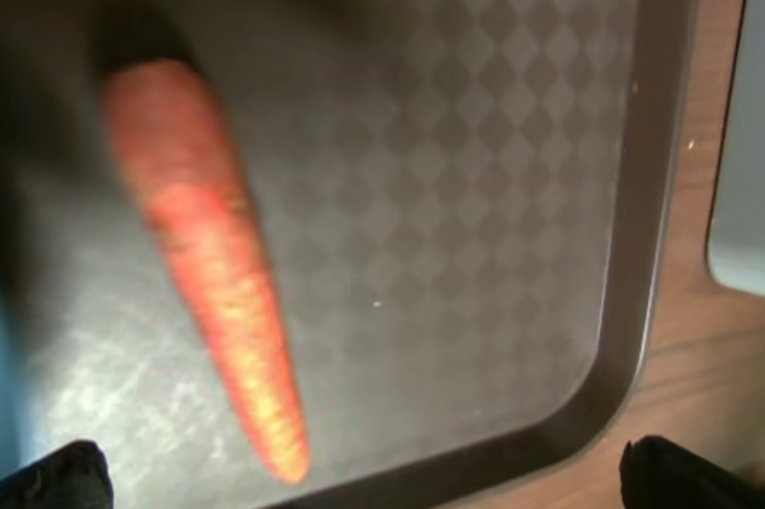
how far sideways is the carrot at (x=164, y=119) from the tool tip left by 4.4 centimeters
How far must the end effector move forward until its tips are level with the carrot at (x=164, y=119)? 5.7 centimeters
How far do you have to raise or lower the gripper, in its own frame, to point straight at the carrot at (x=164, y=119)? up by 4.8 centimeters
